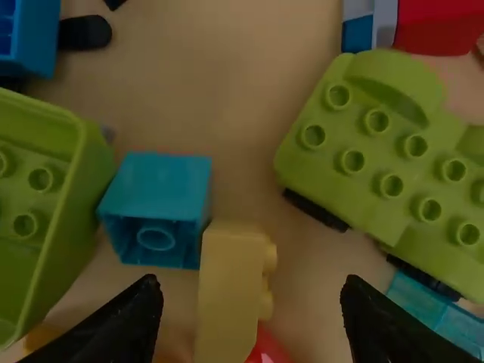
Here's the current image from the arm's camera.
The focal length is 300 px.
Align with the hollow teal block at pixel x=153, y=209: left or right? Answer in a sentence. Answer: To center on the hollow teal block at pixel x=153, y=209, the arm must translate left.
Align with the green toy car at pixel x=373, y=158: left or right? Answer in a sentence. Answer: To center on the green toy car at pixel x=373, y=158, the arm must translate right.
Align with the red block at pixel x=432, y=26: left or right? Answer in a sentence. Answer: To center on the red block at pixel x=432, y=26, the arm must translate right.
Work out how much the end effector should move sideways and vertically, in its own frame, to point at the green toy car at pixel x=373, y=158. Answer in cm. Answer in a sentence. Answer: The alignment correction needed for the green toy car at pixel x=373, y=158 in the gripper's own frame is 4 cm to the right and 3 cm up.
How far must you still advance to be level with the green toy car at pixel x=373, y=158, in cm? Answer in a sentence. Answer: The fingertips would draw even with the green toy car at pixel x=373, y=158 after a forward move of 3 cm.
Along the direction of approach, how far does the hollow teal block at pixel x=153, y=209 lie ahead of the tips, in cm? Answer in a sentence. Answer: For the fingertips to be even with the hollow teal block at pixel x=153, y=209, the arm must advance 1 cm.
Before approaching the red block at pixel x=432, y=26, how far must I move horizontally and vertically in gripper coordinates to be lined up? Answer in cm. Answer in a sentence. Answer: The in-plane displacement from the gripper axis to the red block at pixel x=432, y=26 amounts to 7 cm to the right and 8 cm up.
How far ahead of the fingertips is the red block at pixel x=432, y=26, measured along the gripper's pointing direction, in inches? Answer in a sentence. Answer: Along the tool axis, the red block at pixel x=432, y=26 sits beyond the tool tip by 2 in.
